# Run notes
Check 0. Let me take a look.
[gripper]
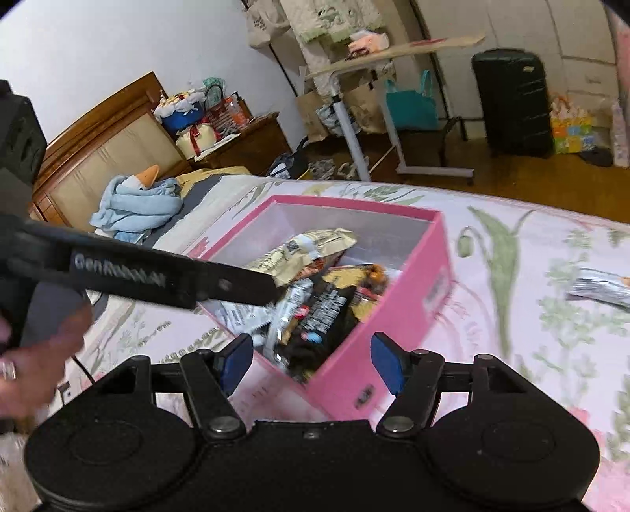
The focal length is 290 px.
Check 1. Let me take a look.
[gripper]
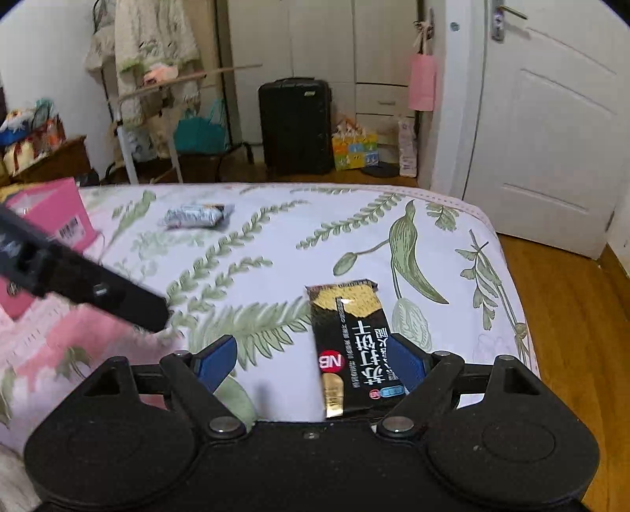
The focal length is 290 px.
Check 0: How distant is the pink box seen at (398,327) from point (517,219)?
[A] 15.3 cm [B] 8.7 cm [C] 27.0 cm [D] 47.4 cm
C
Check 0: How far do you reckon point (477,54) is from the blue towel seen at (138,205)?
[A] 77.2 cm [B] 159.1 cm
B
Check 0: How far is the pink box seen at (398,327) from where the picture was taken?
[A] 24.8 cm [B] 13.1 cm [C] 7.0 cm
A
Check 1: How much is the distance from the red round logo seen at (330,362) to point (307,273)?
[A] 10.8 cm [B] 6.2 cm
A
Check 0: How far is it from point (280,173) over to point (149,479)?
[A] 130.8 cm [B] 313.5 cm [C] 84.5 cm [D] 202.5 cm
A
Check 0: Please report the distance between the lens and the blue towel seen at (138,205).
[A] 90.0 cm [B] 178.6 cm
A
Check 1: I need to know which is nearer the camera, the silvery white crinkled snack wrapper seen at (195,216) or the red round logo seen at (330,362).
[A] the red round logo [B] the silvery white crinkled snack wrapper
A
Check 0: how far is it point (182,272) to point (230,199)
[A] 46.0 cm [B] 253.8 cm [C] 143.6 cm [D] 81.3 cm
D
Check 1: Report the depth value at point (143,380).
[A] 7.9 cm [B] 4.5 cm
A
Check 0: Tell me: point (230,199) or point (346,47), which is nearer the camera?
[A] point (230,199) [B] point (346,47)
A
